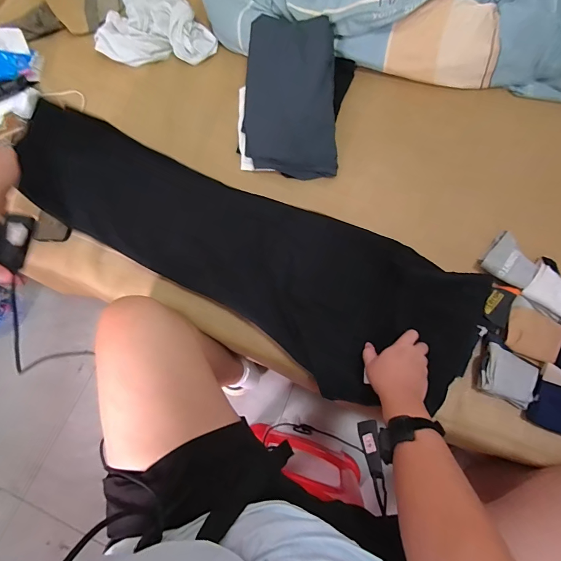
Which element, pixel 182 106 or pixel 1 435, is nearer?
pixel 182 106

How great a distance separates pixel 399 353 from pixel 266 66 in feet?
2.107

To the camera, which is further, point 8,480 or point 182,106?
point 8,480

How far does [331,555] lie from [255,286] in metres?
0.414

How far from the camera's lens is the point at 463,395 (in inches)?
23.51

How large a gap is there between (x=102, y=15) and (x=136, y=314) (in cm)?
88.1

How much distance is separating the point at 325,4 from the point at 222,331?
74.2 centimetres

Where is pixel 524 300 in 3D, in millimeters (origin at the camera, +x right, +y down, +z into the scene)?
(435, 35, 606)

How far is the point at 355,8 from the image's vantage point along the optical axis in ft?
2.418

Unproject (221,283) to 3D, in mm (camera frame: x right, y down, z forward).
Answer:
(-111, 6, 653)

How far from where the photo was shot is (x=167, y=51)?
2.863 feet

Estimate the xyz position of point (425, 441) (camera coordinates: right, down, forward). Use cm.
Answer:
(18.3, 20.2, 43.4)

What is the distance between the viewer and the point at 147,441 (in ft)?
1.576

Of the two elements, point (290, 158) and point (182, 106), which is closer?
point (290, 158)

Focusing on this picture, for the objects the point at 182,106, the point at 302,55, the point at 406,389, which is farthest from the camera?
the point at 182,106

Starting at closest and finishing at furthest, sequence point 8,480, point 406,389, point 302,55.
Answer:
point 406,389 < point 302,55 < point 8,480

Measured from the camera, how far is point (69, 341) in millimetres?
1101

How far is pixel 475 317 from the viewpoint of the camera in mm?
581

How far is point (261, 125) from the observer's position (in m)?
0.745

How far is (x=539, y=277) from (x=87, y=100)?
107.2 cm

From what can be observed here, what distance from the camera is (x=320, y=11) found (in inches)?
30.11

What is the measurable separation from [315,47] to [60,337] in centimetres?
108.8

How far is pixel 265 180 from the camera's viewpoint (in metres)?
0.761
